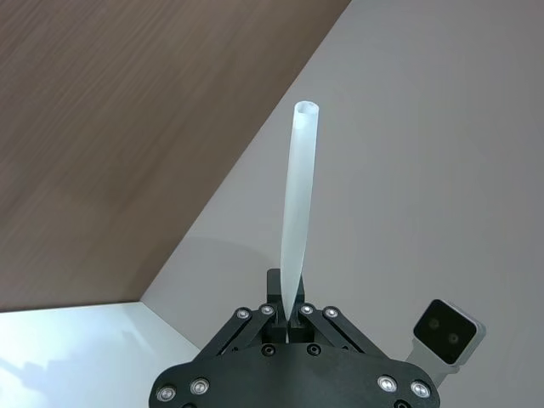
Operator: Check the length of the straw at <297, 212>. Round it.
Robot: 0.10m
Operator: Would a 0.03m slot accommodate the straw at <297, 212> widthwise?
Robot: yep
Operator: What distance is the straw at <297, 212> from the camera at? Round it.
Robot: 0.16m
